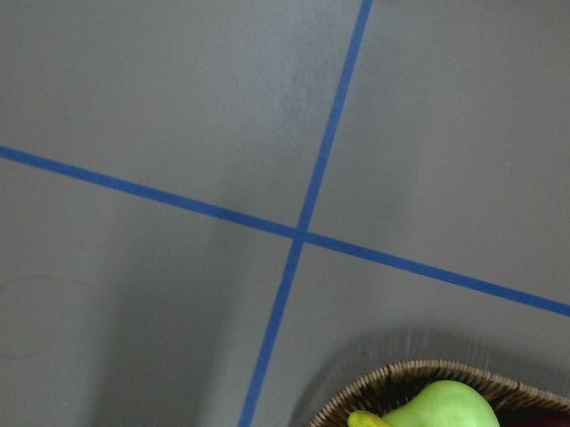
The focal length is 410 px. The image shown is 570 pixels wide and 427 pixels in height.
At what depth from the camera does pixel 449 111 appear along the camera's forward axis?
1.306 ft

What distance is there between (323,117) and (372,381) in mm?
232

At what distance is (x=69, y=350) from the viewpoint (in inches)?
13.26

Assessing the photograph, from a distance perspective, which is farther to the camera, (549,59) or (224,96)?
(549,59)

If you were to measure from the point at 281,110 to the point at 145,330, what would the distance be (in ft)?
0.75

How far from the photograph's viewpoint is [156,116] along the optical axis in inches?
14.73

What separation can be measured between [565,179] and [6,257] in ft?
1.68

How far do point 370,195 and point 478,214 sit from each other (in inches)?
4.12

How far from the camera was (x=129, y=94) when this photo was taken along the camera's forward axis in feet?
1.23

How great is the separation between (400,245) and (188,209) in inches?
7.60

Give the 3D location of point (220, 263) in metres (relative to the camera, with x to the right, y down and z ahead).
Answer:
(-0.056, 0.045, 0.358)

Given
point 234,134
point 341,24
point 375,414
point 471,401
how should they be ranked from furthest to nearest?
point 341,24 > point 234,134 > point 375,414 > point 471,401

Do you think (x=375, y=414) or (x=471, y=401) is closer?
(x=471, y=401)

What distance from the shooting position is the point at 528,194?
0.39m

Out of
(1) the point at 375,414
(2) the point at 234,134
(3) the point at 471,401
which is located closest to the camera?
(3) the point at 471,401

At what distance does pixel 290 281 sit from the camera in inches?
14.17

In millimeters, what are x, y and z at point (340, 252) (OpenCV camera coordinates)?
(50, 36, 368)

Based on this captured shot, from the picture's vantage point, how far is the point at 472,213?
15.11 inches

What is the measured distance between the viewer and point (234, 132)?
1.240 feet

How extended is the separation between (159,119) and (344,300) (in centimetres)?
23.2

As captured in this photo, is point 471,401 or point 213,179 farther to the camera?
point 213,179

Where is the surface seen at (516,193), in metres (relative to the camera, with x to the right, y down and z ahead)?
(0.220, -0.018, 0.390)

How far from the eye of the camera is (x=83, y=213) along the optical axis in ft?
1.17
